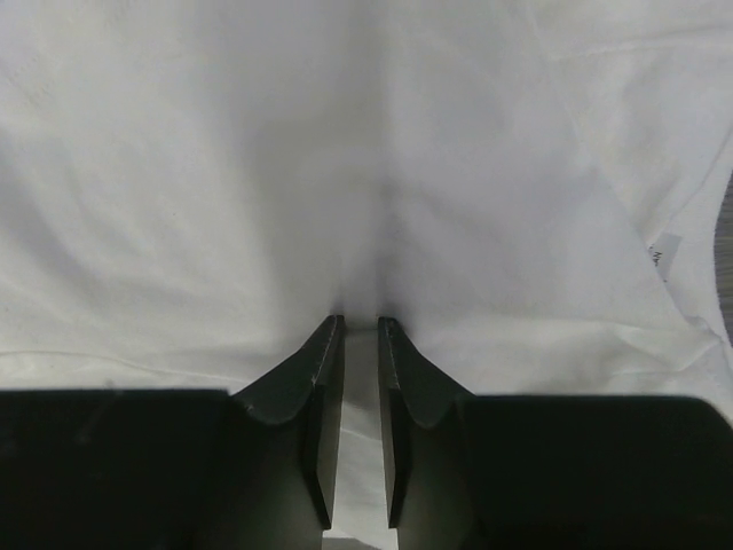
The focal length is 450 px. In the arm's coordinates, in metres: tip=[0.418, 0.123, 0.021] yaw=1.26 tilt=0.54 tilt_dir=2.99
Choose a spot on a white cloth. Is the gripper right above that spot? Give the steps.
White cloth: at (227, 172)
Where the gripper would land: (360, 326)
Offset right in the image ≈ -0.039 m
Offset up in the image ≈ 0.050 m
Image right, in the arm's axes = (cos(yaw), sin(yaw)) = (cos(1.26), sin(1.26)) = (0.306, 0.952)
Image up, in the arm's axes = (-sin(yaw), cos(yaw)) = (-0.952, 0.306)
Move = offset right · image right + offset up · image up = -0.039 · (0.306, 0.952) + 0.050 · (-0.952, 0.306) = (-0.060, -0.022) m
Target = tip + move = (0.418, 0.123) + (-0.060, -0.022) = (0.358, 0.101) m
Length of the move = √((-0.060)² + (-0.022)²) = 0.064 m
Lined up (within 0.02 m)? 0.064 ≥ 0.02, so no
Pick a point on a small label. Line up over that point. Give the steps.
Small label: at (662, 252)
Where the gripper would land: (360, 326)
Offset right in the image ≈ 0.093 m
Offset up in the image ≈ 0.029 m
Image right, in the arm's axes = (cos(yaw), sin(yaw)) = (cos(1.26), sin(1.26)) = (0.306, 0.952)
Image up, in the arm's axes = (-sin(yaw), cos(yaw)) = (-0.952, 0.306)
Move = offset right · image right + offset up · image up = 0.093 · (0.306, 0.952) + 0.029 · (-0.952, 0.306) = (0.001, 0.097) m
Target = tip + move = (0.418, 0.123) + (0.001, 0.097) = (0.419, 0.220) m
Length of the move = √(0.001² + 0.097²) = 0.097 m
Lined up already (within 0.02 m)? 0.097 ≥ 0.02, so no
